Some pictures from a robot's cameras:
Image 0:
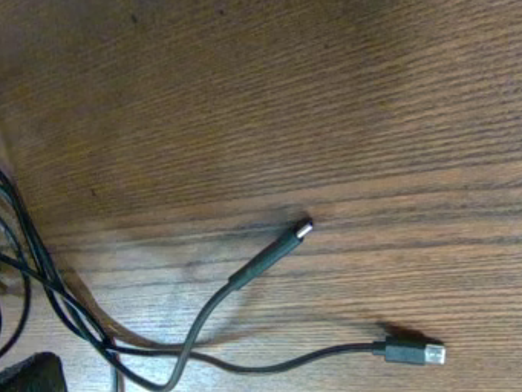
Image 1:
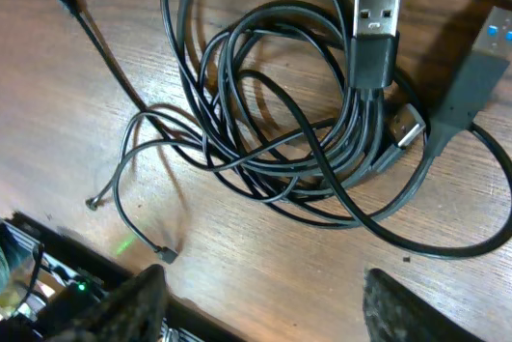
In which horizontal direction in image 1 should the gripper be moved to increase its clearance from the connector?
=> left
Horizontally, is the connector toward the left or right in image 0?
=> right
